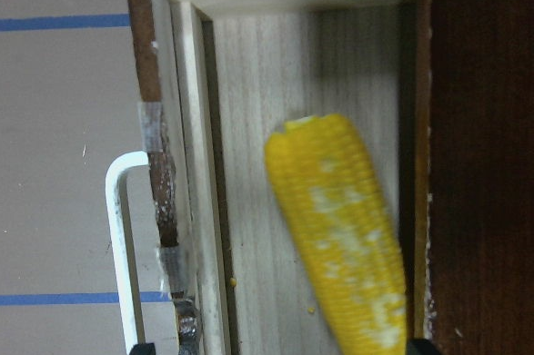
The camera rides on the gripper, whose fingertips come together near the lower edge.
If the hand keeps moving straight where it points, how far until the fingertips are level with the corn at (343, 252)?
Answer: 51 mm
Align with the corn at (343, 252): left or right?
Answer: Right
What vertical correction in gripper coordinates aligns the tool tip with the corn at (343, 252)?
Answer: 26 mm up
